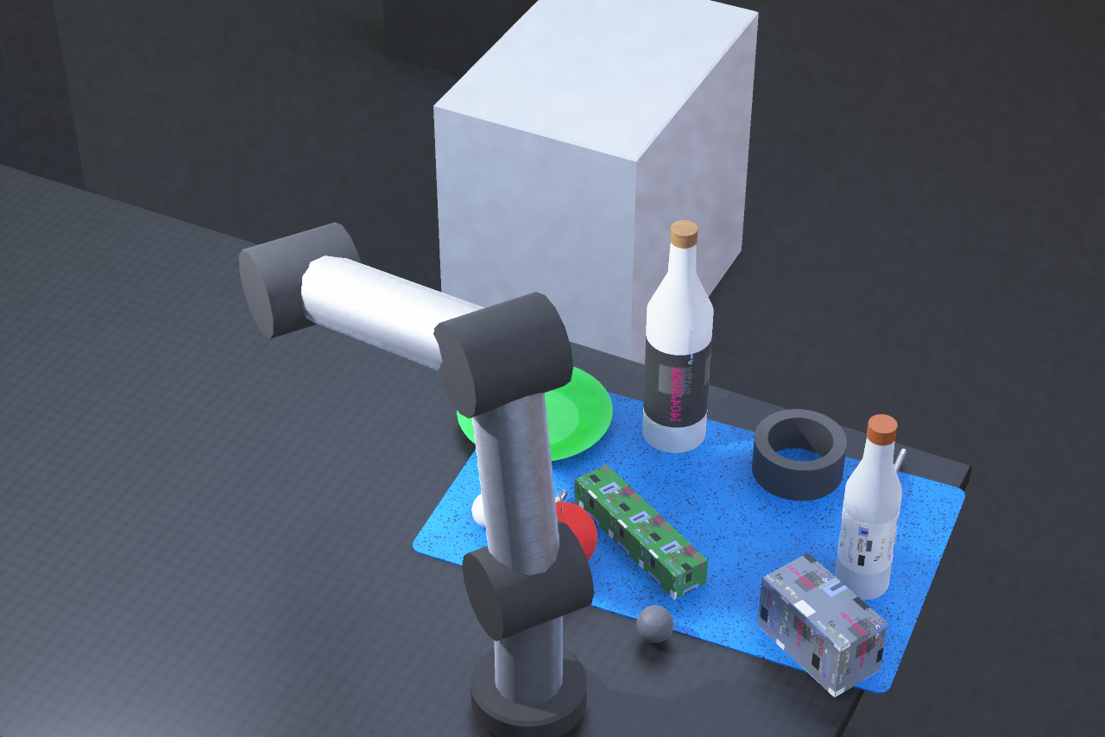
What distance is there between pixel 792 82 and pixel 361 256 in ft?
3.793

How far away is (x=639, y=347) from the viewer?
12.625 ft

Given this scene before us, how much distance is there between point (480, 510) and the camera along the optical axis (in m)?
2.341

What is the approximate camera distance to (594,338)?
12.568 feet

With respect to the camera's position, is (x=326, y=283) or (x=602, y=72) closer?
(x=326, y=283)

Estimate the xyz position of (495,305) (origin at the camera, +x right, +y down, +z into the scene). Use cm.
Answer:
(-5.2, -5.8, 192.0)

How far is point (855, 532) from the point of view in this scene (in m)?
2.224

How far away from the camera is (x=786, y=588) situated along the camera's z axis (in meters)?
2.190

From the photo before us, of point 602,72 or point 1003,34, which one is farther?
point 1003,34

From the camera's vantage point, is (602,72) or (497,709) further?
(602,72)

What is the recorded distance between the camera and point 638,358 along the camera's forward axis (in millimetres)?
3863

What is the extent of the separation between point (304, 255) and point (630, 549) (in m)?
0.538

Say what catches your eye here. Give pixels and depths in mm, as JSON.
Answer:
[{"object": "bottle", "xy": [870, 514], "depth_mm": 2200}, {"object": "ball", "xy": [654, 624], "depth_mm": 2207}]

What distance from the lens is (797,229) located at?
4341 mm

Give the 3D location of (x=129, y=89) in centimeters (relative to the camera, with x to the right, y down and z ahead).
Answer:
(-96.6, -63.8, 475.9)

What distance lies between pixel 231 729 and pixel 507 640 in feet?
1.019

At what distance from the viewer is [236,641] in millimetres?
2238

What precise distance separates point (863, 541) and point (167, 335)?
946 millimetres
